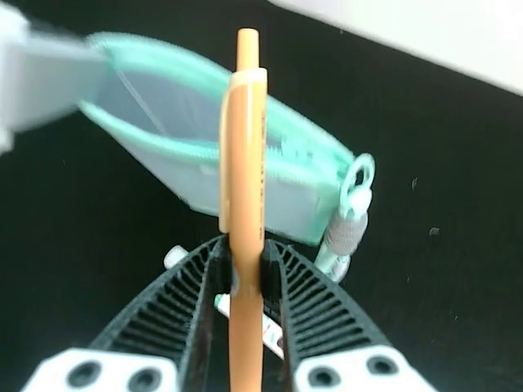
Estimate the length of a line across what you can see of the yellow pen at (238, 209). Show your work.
Physical span ≈ 1.6 cm
Opposite edges: (219, 209), (264, 210)
Span in the image = √((264 - 219)² + (210 - 209)²) = 45 px
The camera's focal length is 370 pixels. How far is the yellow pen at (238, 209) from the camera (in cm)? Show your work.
Distance = focal length × physical span / span in the image = 370 × 1.6 / 45 = 13.2 cm
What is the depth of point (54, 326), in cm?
32.4
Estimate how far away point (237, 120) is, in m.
0.12
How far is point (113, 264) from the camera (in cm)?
34.9
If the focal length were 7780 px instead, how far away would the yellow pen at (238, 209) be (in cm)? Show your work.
Distance = focal length × physical span / span in the image = 7780 × 1.6 / 45 = 276.6 cm
